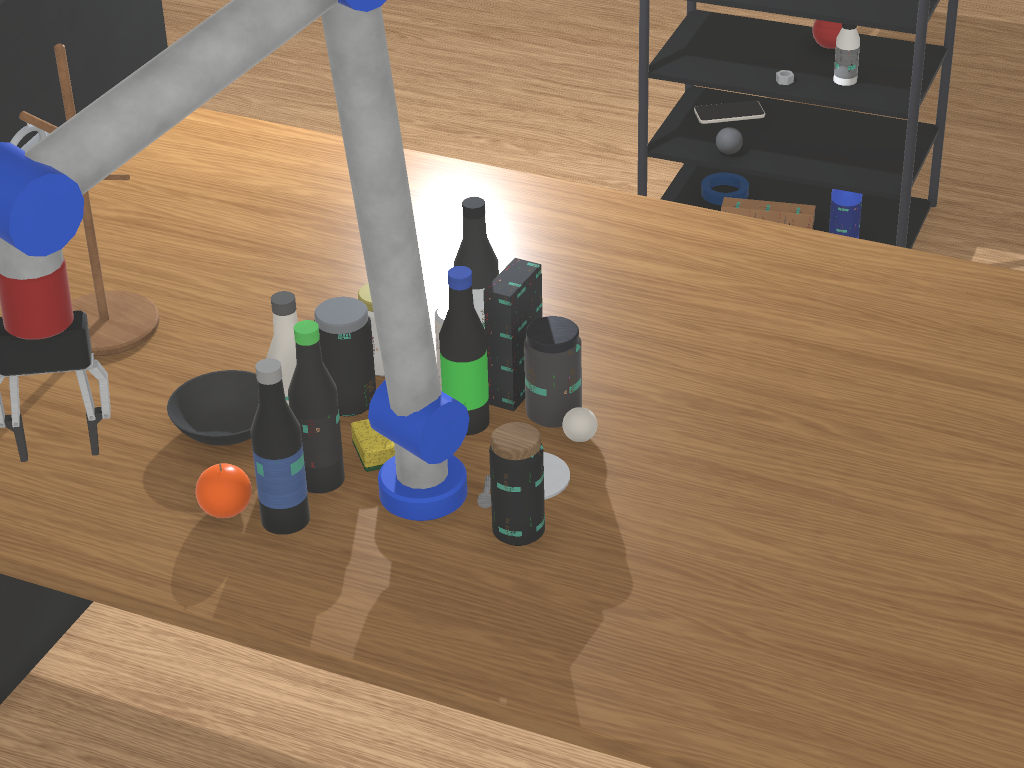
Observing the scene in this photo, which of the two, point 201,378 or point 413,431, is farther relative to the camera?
point 201,378

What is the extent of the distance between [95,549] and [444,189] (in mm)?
941

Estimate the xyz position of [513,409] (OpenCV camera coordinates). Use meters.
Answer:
(0.002, 0.033, 2.755)

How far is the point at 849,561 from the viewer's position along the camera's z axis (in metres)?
2.495

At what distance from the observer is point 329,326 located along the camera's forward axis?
8.779 ft

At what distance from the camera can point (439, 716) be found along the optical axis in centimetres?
336.7

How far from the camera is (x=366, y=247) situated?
7.749 ft

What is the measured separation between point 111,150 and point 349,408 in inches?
31.45

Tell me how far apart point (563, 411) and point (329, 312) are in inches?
12.87

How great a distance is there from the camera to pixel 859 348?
2857 mm

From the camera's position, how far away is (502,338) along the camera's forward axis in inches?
106.19

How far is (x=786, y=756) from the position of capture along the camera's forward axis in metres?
2.237

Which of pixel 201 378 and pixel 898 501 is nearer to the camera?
pixel 898 501

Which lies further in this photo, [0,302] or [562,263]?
[562,263]

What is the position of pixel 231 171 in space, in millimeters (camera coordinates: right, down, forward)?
(-441, -334, 3299)

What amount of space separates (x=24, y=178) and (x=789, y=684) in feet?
3.277

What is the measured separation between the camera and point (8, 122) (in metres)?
3.088
